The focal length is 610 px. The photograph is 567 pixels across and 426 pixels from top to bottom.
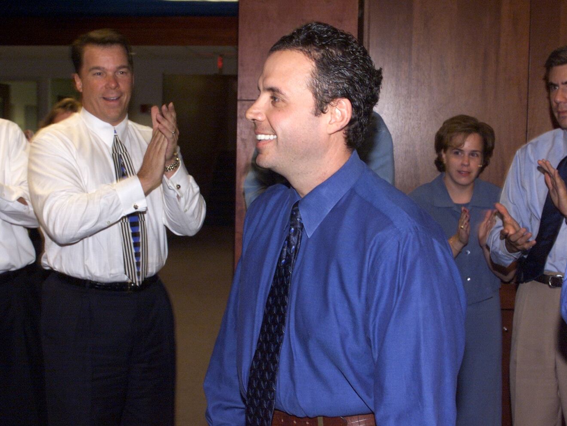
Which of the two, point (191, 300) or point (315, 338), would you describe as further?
point (191, 300)

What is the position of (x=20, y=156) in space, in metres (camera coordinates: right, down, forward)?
(-1.30, -0.28, 2.99)

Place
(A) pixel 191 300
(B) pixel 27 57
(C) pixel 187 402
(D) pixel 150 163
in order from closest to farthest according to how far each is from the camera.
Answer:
(D) pixel 150 163
(C) pixel 187 402
(A) pixel 191 300
(B) pixel 27 57

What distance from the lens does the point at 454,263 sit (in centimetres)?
138

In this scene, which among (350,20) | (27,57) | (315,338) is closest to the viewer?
(315,338)

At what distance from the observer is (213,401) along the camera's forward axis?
168 centimetres

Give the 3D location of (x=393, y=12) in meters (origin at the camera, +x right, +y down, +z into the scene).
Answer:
(0.64, -1.16, 3.53)

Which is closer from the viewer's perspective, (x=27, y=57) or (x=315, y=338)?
(x=315, y=338)

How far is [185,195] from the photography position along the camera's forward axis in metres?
2.68

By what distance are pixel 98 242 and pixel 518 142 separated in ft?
7.93

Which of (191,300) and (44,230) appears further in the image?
(191,300)

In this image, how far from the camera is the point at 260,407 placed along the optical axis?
1.46 meters

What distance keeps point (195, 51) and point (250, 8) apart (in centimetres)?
928

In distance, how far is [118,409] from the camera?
8.52 feet

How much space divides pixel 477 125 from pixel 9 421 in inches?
111

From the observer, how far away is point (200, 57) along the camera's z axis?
42.6 feet

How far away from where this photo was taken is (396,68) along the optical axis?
11.6 feet

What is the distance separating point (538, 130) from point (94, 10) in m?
5.58

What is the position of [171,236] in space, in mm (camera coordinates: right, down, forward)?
(-2278, 467, 12298)

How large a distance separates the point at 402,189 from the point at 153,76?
1080 centimetres

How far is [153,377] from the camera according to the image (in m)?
2.63

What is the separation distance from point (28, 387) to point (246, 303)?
6.19 feet

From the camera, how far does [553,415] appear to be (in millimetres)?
2887
